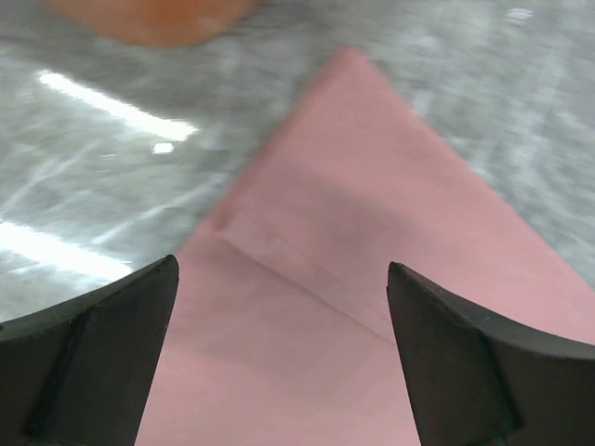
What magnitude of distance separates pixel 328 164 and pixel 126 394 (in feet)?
0.562

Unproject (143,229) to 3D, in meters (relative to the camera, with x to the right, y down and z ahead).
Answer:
(-0.089, 0.002, 0.213)

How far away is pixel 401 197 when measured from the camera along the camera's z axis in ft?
0.828

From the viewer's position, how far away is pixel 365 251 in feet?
0.830

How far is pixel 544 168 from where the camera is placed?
0.280 metres

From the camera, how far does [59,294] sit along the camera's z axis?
0.679ft

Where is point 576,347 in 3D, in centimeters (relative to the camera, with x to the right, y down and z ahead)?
(5.1, 2.2, 6.5)

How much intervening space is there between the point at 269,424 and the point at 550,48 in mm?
339

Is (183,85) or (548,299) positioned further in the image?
(548,299)

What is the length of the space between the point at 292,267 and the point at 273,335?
4.9 cm

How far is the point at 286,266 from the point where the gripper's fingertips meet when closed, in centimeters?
9.1

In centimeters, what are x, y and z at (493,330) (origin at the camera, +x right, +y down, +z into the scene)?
(4.3, 2.3, 7.9)

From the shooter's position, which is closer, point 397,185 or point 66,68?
point 66,68

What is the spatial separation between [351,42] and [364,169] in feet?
0.260

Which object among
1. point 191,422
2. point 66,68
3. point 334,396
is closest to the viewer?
point 66,68

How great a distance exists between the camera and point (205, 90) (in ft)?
0.681

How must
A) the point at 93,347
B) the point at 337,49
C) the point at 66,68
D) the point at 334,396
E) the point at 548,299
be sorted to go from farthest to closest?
1. the point at 548,299
2. the point at 334,396
3. the point at 337,49
4. the point at 66,68
5. the point at 93,347

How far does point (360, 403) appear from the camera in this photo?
276 millimetres

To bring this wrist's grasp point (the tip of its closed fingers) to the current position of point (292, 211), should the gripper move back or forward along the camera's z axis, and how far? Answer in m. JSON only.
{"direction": "forward", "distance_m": 0.085}

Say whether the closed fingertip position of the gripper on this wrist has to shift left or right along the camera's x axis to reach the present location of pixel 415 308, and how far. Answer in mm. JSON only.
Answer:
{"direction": "right", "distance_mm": 43}

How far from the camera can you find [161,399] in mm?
234

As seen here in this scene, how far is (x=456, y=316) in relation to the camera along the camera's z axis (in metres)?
0.089

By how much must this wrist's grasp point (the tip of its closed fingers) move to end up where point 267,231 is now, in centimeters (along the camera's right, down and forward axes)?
(-1.2, -1.4, 8.3)

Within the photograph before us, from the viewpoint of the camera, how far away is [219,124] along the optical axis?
0.213 meters

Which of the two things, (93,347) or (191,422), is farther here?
(191,422)

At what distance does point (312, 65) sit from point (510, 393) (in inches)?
8.03

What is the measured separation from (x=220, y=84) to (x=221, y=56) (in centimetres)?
1.5
